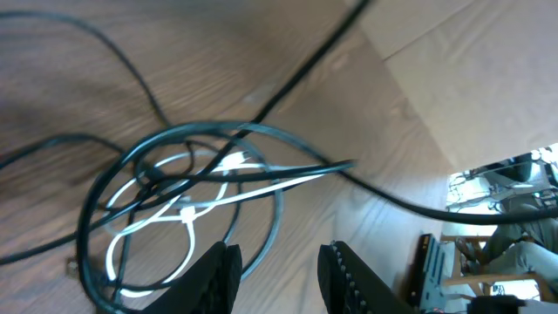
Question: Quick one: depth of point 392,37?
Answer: 0.764 m

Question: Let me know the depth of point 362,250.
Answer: 0.462 m

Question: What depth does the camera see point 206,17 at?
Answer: 0.424 m

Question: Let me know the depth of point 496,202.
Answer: 2.299 m

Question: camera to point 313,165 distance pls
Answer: 0.457 m

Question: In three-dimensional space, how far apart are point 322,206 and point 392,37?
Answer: 0.567 m

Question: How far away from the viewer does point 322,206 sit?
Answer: 0.438 m

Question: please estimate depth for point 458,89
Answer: 0.743 m

